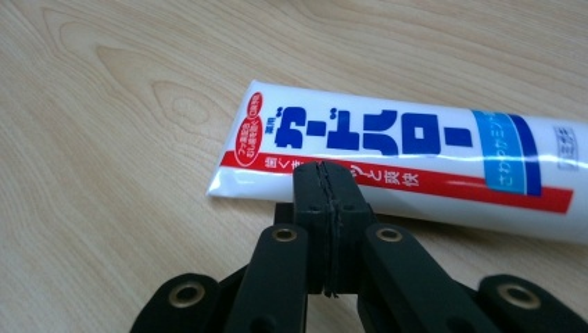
> Between pixel (243, 64) and pixel (551, 199), what's closest to the camera?
[a] pixel (551, 199)
[b] pixel (243, 64)
a
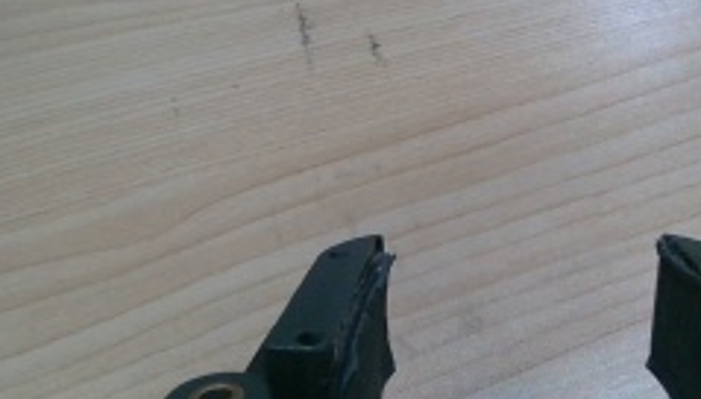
> Between pixel (432, 359) and pixel (195, 242), what's closest to the camera?
[a] pixel (432, 359)
[b] pixel (195, 242)
a
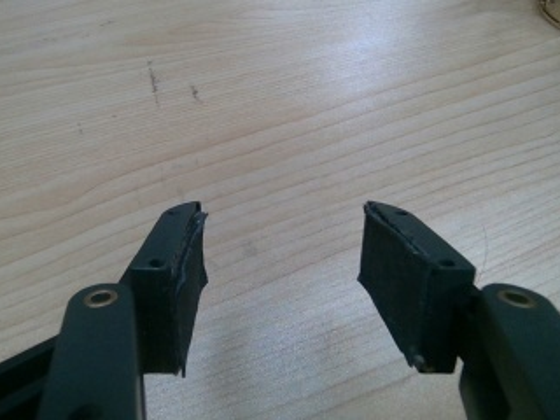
> Between pixel (391, 28) and pixel (84, 282), what's closest to the camera?
[a] pixel (391, 28)
[b] pixel (84, 282)
b
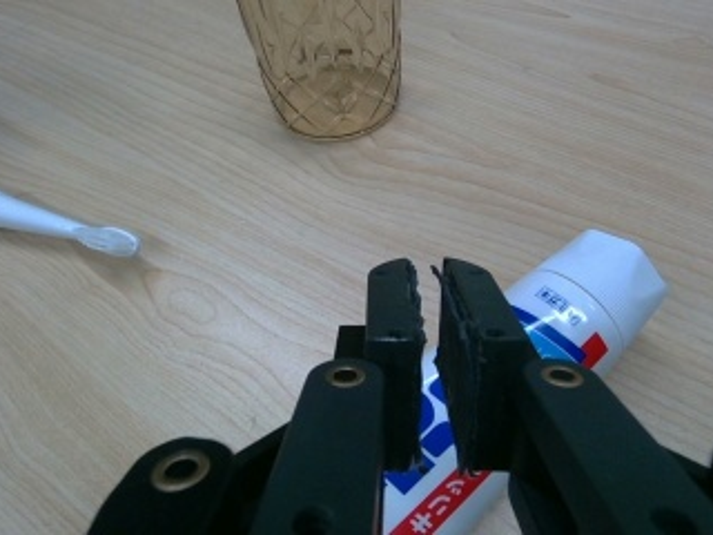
> Between pixel (34, 426) and pixel (622, 326), what's closest to the camera?
[a] pixel (622, 326)
[b] pixel (34, 426)
a
